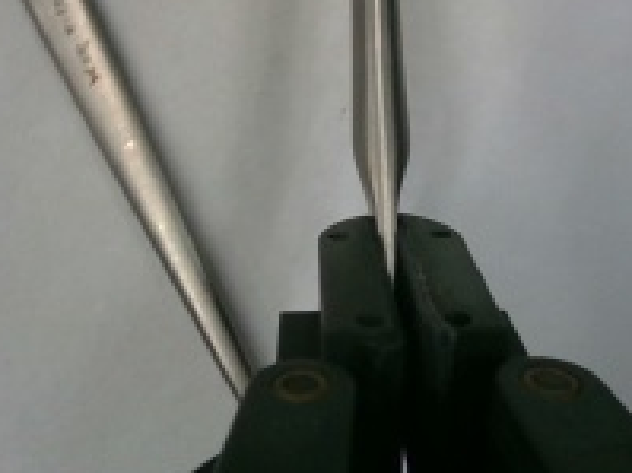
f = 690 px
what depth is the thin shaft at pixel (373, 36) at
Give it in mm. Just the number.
95
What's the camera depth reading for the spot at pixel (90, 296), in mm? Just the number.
145
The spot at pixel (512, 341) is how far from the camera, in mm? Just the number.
76
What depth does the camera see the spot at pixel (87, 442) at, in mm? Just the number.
147
